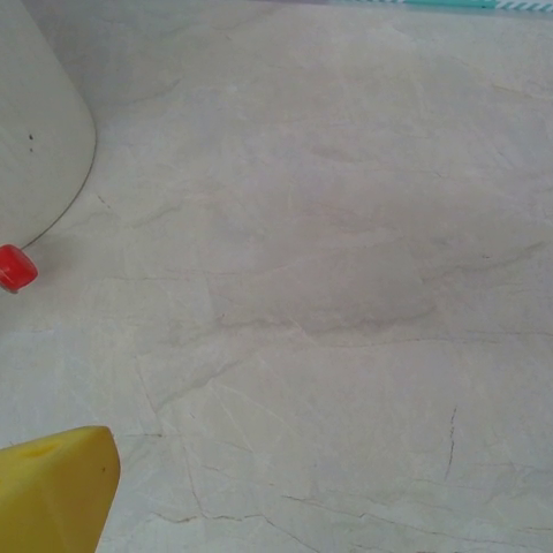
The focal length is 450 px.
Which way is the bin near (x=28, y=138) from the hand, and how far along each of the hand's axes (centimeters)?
left: 21.0 cm, then up: 2.3 cm, then forward: 24.6 cm
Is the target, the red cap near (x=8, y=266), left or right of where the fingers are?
left
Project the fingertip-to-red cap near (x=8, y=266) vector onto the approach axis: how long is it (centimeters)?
20.4 cm
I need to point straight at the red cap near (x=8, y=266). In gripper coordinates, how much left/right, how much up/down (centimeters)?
left: 22.0 cm, then down: 5.4 cm
